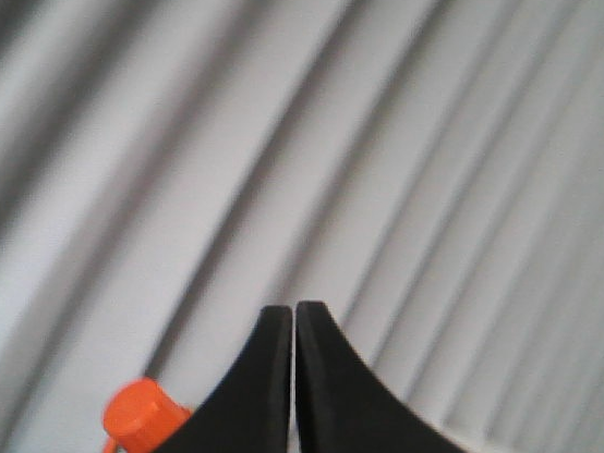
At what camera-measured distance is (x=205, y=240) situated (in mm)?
699

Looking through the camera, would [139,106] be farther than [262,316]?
Yes

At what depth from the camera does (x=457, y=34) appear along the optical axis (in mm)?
838

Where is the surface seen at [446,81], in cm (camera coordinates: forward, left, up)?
(84.7, -23.1, 23.2)

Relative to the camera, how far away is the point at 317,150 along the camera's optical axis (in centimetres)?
76.8

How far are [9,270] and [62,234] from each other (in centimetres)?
6.6

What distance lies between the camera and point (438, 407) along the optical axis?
0.948m

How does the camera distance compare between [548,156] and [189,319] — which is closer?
[189,319]

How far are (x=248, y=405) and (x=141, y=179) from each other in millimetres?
616

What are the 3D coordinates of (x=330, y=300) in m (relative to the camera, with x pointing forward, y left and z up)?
(0.834, -0.045, -0.114)

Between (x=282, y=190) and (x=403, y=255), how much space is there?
25.0 centimetres

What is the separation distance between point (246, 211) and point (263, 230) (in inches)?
1.45

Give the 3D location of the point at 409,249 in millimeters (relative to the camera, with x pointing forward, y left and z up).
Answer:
(883, -177, -38)

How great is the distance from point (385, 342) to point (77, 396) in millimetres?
470

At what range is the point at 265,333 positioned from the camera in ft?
0.324

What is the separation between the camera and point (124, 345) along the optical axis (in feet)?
2.247

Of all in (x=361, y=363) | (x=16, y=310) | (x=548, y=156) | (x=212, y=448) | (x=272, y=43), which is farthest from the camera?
(x=548, y=156)

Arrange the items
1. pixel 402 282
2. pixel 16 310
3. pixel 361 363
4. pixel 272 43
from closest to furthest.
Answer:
pixel 361 363
pixel 16 310
pixel 272 43
pixel 402 282

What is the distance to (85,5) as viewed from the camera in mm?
566

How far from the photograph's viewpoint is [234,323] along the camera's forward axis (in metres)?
0.761

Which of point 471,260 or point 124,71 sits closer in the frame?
point 124,71

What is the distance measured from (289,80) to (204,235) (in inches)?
9.35

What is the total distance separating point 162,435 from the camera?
54.1cm
